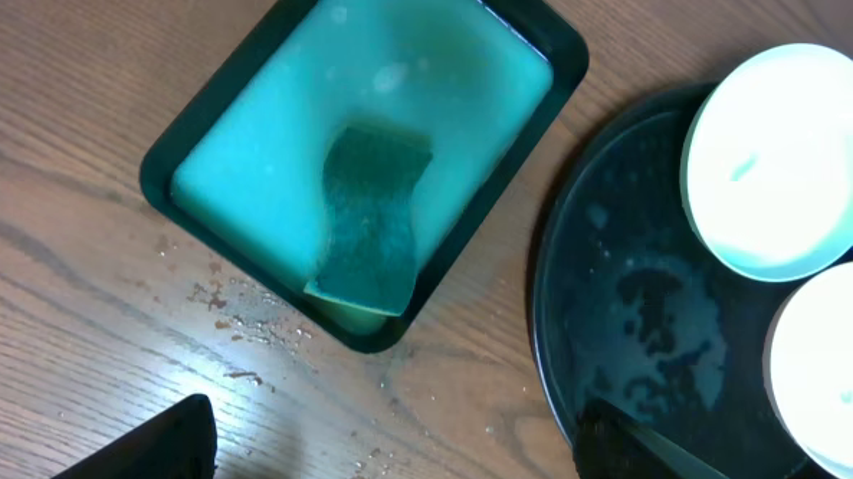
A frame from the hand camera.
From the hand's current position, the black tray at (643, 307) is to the right.
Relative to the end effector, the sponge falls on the left.
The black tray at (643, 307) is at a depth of three hundred seventy-two millimetres.
